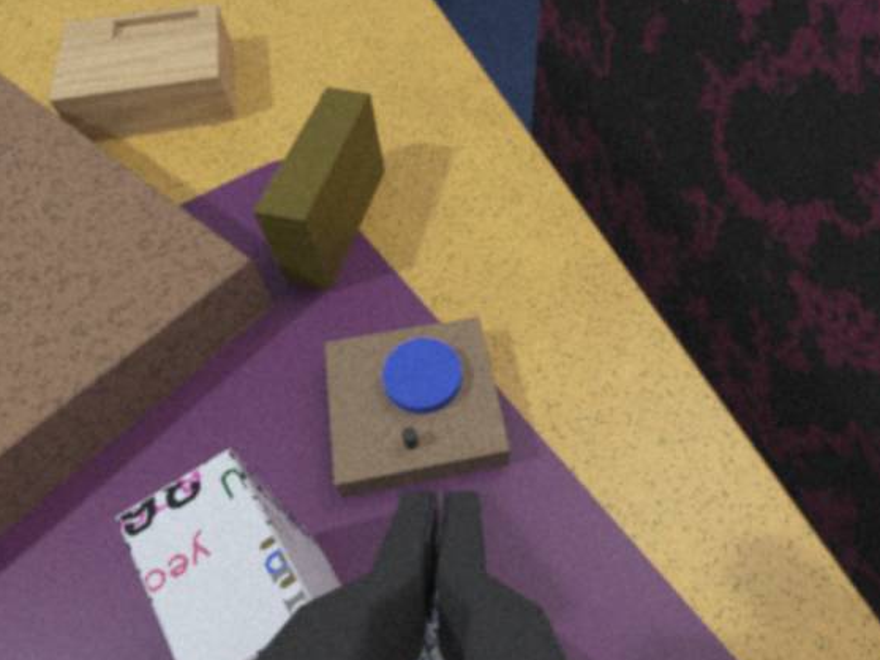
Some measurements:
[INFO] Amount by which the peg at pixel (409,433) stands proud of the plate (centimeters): 0.9
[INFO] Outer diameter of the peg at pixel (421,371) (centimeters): 3.1
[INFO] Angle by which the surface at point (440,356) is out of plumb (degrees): 90
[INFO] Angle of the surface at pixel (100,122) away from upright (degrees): 0
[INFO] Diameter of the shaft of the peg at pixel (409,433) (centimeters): 0.6
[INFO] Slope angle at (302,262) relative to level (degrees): 90
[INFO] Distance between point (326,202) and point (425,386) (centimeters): 9.5
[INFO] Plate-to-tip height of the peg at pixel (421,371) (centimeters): 0.6
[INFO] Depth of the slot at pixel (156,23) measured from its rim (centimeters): 0.5
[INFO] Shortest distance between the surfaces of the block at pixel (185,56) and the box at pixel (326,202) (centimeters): 7.9
